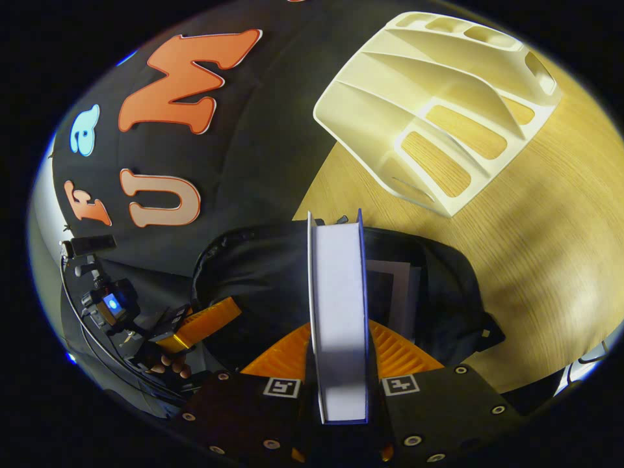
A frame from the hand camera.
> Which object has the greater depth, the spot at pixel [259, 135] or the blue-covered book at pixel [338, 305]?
the spot at pixel [259, 135]
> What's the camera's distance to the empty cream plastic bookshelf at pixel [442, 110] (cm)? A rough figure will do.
24 centimeters
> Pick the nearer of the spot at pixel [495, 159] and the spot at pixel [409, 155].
the spot at pixel [495, 159]
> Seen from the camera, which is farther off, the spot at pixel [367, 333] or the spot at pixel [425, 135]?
the spot at pixel [425, 135]
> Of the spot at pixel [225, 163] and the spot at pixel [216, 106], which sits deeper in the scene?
the spot at pixel [225, 163]
